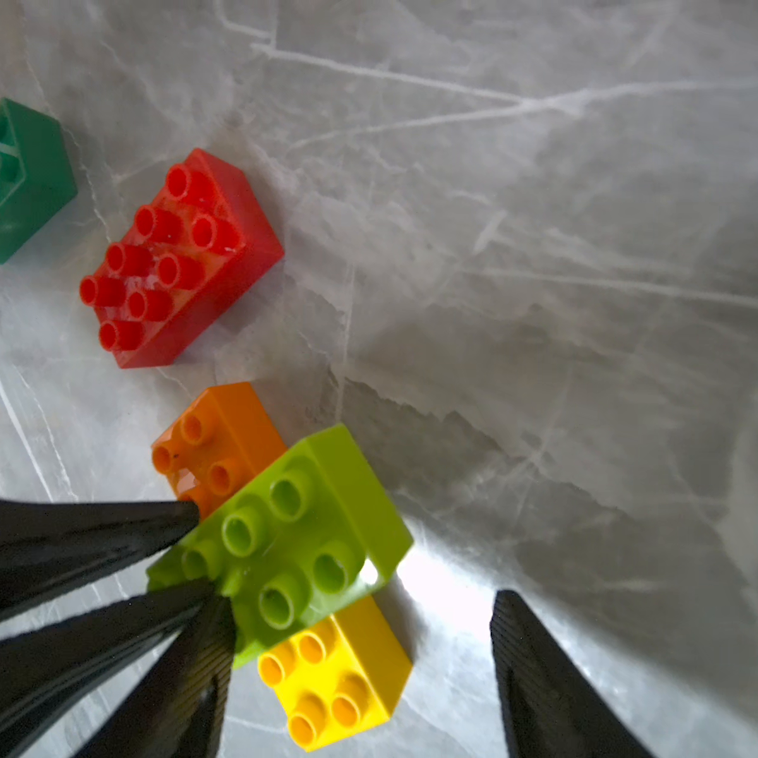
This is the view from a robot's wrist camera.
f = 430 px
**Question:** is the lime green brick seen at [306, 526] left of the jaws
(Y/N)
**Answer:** Y

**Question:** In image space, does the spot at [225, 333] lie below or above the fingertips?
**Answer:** above

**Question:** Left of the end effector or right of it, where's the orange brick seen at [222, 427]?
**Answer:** left

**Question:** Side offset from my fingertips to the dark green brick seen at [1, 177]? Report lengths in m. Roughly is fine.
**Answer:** left by 0.13 metres

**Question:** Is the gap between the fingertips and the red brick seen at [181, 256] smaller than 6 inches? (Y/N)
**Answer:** Y

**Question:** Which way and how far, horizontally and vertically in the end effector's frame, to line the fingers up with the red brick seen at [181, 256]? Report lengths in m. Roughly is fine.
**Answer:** left by 0.05 metres and up by 0.06 metres

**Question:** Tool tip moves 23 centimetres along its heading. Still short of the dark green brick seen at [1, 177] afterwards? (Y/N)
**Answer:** N

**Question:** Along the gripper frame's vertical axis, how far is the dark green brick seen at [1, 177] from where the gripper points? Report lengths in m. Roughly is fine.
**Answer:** up by 0.08 metres

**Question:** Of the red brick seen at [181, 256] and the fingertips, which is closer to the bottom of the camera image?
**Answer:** the fingertips

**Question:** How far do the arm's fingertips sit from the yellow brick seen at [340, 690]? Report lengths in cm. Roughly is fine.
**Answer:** about 3 centimetres

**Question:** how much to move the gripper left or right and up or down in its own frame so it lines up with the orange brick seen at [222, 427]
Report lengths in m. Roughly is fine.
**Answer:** left by 0.04 metres and up by 0.02 metres

